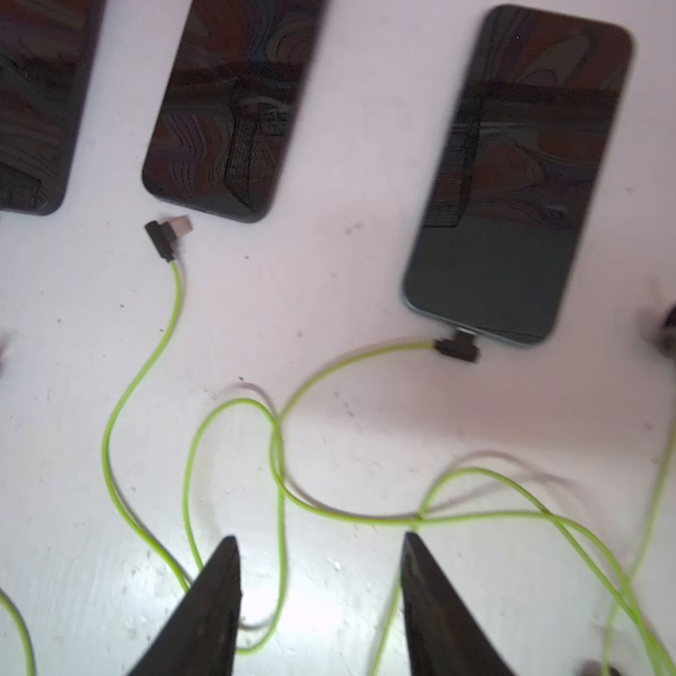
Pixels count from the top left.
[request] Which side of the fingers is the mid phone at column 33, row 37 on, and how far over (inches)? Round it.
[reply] left: 7
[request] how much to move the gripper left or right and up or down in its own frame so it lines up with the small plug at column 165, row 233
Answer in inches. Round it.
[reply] left: 3, up: 2
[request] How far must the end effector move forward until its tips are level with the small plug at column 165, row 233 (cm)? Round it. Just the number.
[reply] 14
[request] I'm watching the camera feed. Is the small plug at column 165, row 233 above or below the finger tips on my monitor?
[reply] Above.
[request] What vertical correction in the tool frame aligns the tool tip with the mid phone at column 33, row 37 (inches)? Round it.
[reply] up: 5
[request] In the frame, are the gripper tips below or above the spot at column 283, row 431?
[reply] Below.
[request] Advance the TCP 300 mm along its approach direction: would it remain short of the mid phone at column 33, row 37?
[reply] No.
